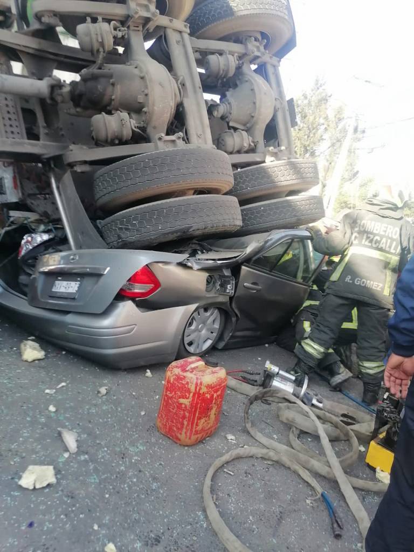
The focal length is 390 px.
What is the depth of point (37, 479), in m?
1.73
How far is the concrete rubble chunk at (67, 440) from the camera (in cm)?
202.3
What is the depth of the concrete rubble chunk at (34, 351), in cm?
288.0
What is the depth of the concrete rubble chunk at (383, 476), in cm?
218.8
